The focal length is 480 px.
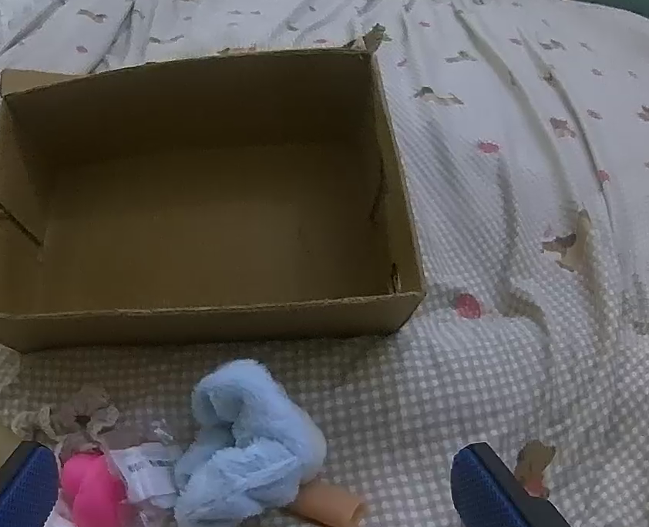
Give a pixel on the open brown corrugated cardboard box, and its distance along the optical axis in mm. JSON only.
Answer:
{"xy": [185, 319], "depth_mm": 243}

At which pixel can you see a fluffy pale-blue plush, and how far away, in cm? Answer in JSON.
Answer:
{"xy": [247, 461], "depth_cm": 19.8}

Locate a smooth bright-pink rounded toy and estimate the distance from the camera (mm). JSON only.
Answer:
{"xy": [92, 492], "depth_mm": 197}

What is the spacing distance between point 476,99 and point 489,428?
0.44 m

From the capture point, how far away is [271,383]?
226mm

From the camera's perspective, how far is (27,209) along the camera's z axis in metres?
0.33

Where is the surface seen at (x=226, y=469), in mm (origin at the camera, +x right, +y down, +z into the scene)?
(-42, 92, 194)

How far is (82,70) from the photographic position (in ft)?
2.24

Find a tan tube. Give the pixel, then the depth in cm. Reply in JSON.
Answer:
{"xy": [335, 509], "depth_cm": 22.0}

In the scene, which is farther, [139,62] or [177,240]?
[139,62]

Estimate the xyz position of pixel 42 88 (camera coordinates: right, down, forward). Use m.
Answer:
(-0.205, -0.138, 0.293)

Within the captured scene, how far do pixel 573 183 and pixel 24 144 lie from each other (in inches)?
18.90

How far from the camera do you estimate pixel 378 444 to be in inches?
9.99

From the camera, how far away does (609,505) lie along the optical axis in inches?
8.22

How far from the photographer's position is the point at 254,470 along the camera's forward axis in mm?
195

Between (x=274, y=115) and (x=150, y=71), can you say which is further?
(x=274, y=115)

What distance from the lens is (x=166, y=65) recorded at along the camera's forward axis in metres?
0.30

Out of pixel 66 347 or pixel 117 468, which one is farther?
pixel 66 347

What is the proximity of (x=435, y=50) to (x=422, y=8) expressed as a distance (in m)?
0.27

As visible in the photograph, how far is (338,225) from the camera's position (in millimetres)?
367

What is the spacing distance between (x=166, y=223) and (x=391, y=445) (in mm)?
239
